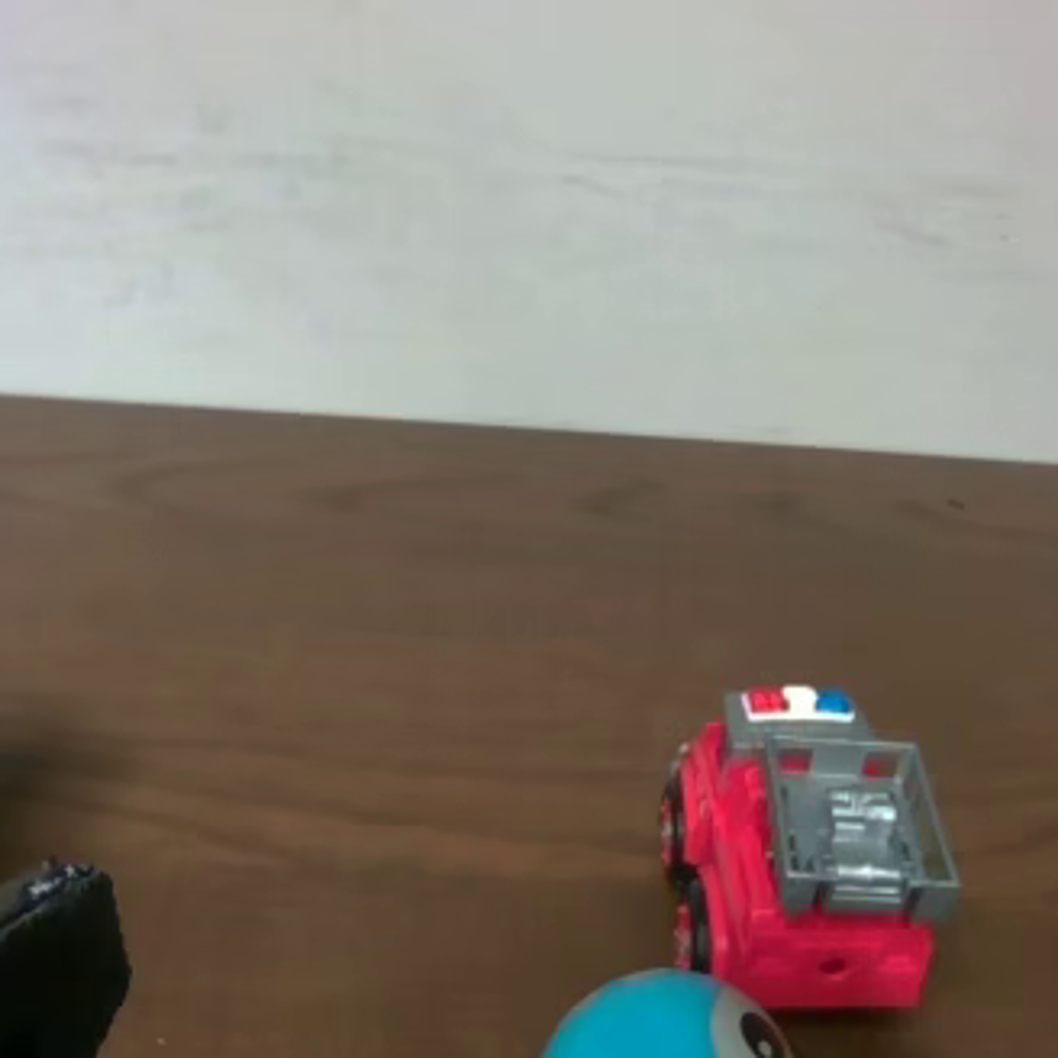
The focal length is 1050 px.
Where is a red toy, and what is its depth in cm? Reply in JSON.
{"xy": [808, 914], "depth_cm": 22.8}
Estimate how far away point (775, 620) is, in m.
0.456
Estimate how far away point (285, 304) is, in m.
0.584
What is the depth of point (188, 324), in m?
0.592
